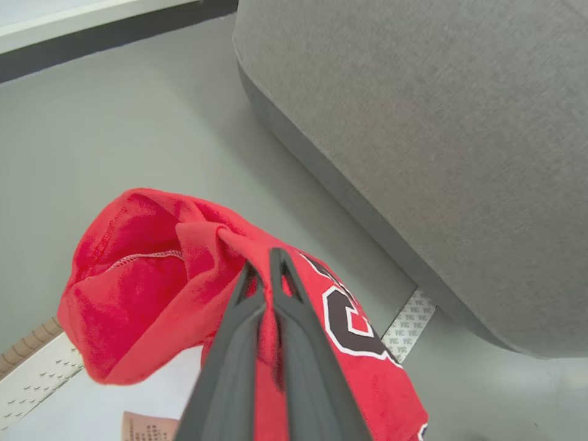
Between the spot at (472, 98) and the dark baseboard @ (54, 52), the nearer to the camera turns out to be the spot at (472, 98).
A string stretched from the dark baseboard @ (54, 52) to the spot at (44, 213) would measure 25.0 cm.
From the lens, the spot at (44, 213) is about 32.8 cm away.
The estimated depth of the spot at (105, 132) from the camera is 40.1 cm.
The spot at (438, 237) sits 32.9 cm from the camera.
